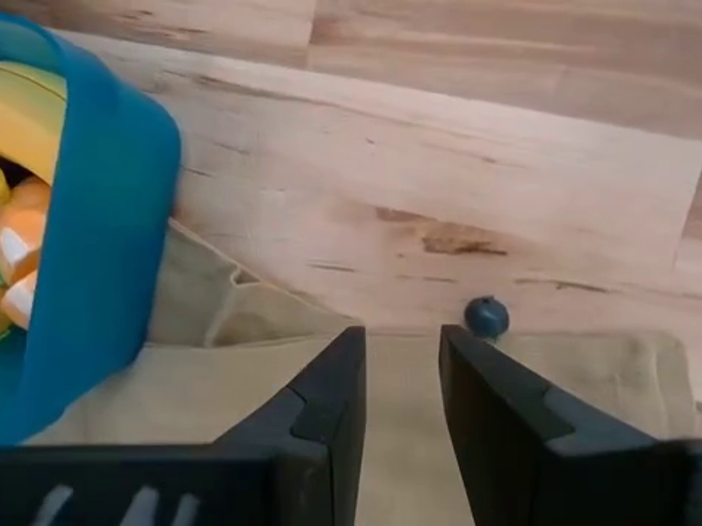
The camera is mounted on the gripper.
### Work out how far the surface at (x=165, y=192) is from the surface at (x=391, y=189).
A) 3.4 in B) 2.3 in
A

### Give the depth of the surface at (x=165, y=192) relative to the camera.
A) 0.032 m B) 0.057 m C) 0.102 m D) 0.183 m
D

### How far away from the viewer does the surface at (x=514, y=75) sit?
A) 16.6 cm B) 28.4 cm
A

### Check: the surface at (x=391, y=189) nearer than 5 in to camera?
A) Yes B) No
B

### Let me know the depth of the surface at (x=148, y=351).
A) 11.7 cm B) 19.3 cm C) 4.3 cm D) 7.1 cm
B

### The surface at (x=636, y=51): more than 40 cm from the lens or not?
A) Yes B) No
B

